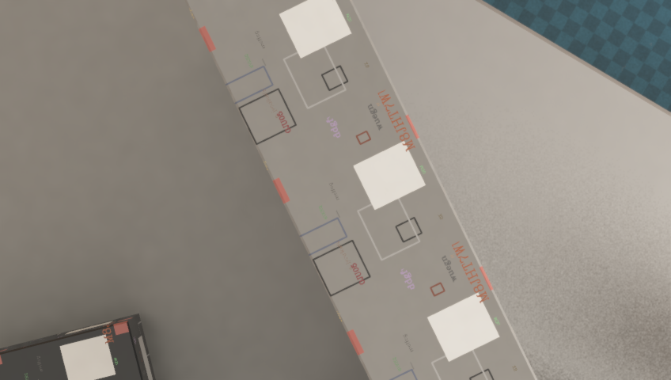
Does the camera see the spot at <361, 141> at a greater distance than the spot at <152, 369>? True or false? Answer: False
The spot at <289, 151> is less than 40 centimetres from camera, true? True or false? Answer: False
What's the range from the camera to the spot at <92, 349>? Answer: Estimated at 101.8 centimetres.
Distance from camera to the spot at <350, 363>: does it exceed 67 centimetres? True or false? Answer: True
